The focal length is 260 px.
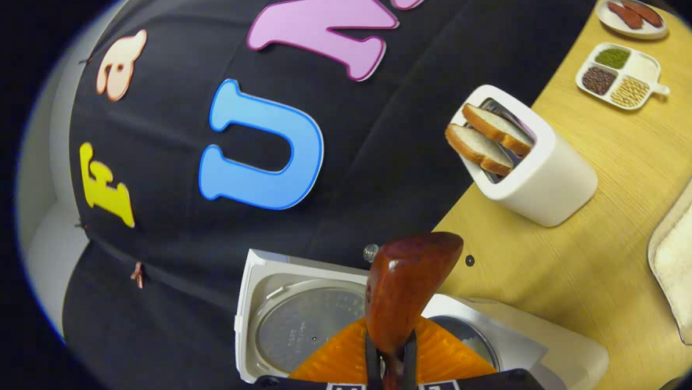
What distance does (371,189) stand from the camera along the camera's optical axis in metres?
0.56

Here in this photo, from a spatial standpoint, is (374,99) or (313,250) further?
(313,250)

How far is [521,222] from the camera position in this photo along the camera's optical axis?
1.151 feet

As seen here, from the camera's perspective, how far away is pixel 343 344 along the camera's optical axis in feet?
0.31

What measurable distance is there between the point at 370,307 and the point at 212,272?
27.61 inches

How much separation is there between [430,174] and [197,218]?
1.964 feet

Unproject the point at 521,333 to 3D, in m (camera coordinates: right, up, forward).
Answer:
(0.162, -0.152, 0.157)

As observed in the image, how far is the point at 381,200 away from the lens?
57.1 cm

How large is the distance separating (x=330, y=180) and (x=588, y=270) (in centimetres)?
52.1

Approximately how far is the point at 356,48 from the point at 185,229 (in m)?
0.64

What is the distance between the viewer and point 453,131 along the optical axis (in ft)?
0.99

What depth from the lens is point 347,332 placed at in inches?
4.19

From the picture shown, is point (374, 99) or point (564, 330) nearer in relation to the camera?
point (564, 330)

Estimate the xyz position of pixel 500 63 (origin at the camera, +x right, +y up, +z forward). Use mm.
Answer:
(315, 331, 386)

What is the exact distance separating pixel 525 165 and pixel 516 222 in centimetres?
20.3

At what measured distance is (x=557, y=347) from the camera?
126 millimetres

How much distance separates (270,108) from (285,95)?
41mm

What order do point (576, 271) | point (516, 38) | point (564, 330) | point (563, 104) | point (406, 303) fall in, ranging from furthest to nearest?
point (516, 38)
point (563, 104)
point (576, 271)
point (564, 330)
point (406, 303)

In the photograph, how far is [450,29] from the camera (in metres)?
0.36

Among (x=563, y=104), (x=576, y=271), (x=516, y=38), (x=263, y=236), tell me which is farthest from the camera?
(x=263, y=236)

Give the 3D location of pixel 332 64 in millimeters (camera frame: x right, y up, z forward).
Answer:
(-36, 282, 415)

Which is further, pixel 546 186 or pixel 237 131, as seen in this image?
pixel 237 131

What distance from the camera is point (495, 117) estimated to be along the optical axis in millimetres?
269
